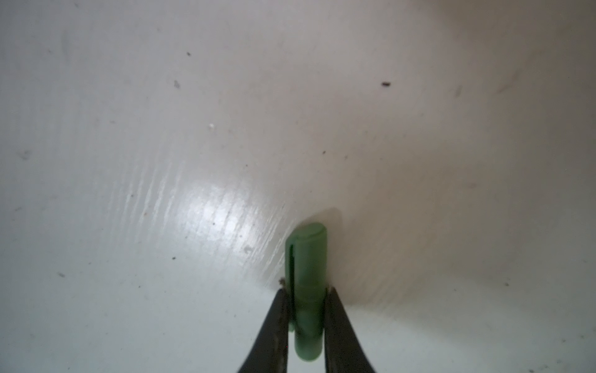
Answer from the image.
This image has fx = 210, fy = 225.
- Please give distance of the green cap located at [308, 255] from pixel [353, 341]. (in centimetres) Digits only.
= 2.9
- What's the z-distance of the green cap located at [308, 255] from the camera, in centimetres? Digits only.
= 8.1
- If you measured from the camera, would pixel [200, 316] or pixel [425, 188] be closer?
= pixel [425, 188]
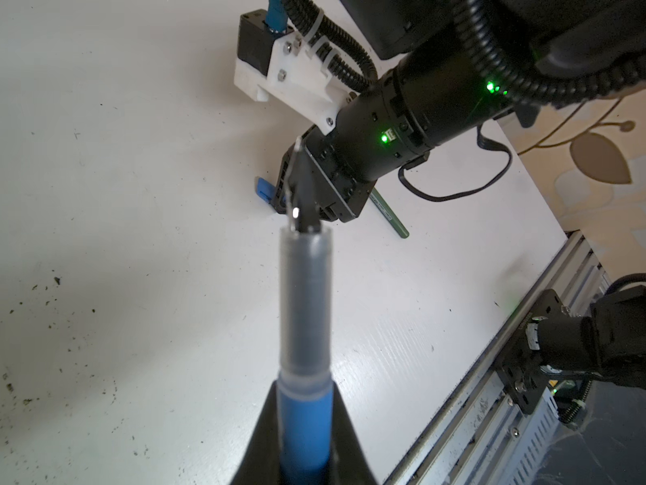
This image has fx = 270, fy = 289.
- Please give distance of pixel [52, 247] from pixel [485, 309]. (in centimetres) Digits only.
= 47.9
- What's the z-distance of pixel [517, 94] from the camera, in centimetres? Digits only.
= 12.5
- If you measured from the camera, would pixel [485, 309] or pixel [52, 247] be closer?
= pixel [52, 247]
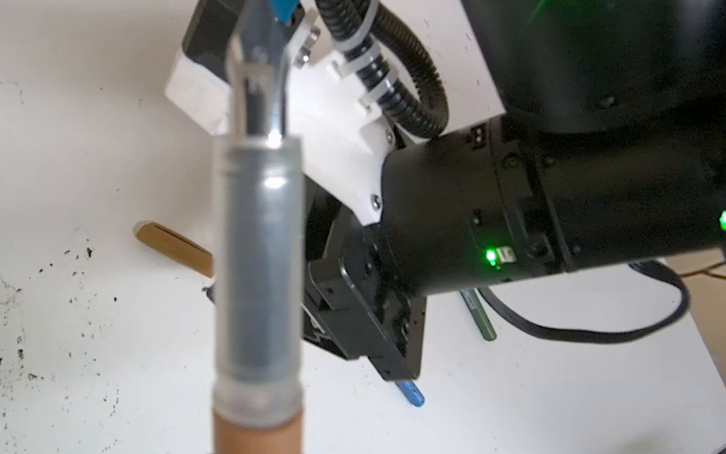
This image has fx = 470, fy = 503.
- Please give distance of pixel [531, 429] from pixel [388, 160]. (in centimetres) Digits only.
= 35.4
- What's the z-distance of pixel [388, 160] from the camera, in centimetres? Digits only.
= 18.6
- If you measured from the camera, would pixel [19, 114] or pixel [601, 262] be closer?
= pixel [601, 262]
